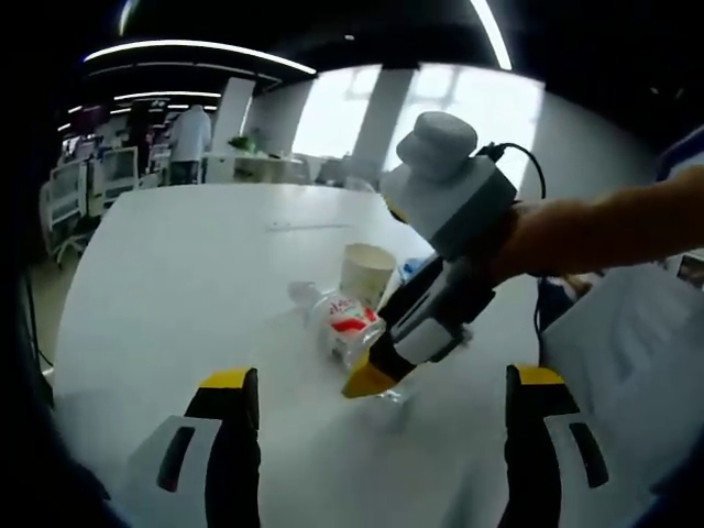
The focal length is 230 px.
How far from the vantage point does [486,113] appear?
6.661 feet

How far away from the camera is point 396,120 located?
8.965 feet

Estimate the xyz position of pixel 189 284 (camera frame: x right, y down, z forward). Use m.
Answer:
(-0.245, 0.017, 0.237)

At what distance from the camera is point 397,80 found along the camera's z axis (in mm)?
2554

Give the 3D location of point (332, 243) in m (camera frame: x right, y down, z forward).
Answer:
(-0.092, -0.060, 0.503)

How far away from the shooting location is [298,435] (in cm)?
13.8

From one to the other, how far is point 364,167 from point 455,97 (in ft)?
5.409

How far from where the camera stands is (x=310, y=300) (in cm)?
23.1

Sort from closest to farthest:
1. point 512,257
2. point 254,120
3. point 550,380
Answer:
point 550,380 → point 512,257 → point 254,120

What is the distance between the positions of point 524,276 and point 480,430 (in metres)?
0.761

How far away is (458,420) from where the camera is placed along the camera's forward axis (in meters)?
0.183

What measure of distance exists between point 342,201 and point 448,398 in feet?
2.953

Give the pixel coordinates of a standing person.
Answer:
[189, 138]

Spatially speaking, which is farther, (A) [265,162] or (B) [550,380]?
(A) [265,162]

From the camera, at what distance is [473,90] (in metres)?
2.025

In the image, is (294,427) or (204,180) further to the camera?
(204,180)

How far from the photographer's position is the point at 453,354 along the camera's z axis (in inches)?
10.88

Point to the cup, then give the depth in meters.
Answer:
(364, 273), 0.253 meters

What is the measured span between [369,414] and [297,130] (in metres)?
5.020

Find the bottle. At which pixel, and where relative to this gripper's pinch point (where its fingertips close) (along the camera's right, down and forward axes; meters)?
(341, 319), offset (-0.027, -0.008, 0.077)
